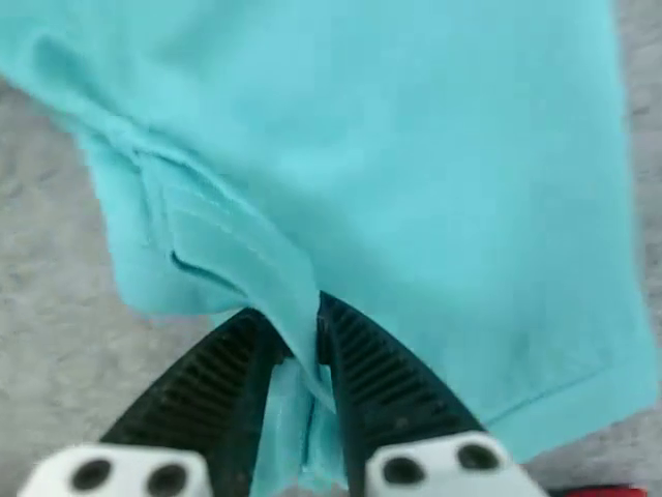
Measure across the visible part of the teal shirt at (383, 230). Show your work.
Real size ~ 16.3 cm
Endpoints: (108, 230), (634, 230)
Size in the image = 634 - 108 = 526 px
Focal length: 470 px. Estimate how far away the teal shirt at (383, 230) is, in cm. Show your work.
Distance from the camera = focal length * real size / size in the image = 470 * 16.3 / 526 = 14.6 cm
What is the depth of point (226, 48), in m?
0.12
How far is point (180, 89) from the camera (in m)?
0.13
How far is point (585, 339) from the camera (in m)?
0.16
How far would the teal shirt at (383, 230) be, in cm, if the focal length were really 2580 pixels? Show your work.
Distance from the camera = focal length * real size / size in the image = 2580 * 16.3 / 526 = 80.0 cm
